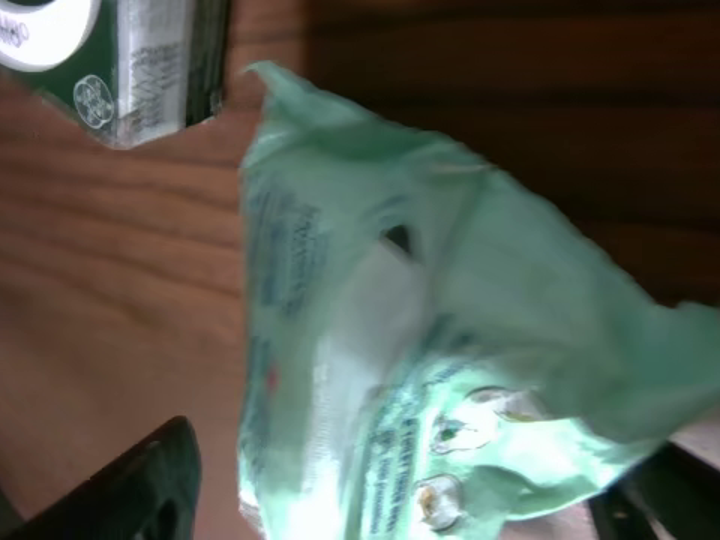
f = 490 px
Query: Which way would you flick the round white label at (29, 38), right or left from the camera's view, to shrink its gap to the pale green packet at (476, 374)?
1) right
2) left
Result: 1)
Query: For a person standing opposite the camera and facing it, which side of the pale green packet at (476, 374) is the round white label at (29, 38) on from their point of view, right or left?
1) left
2) right
Result: 2)
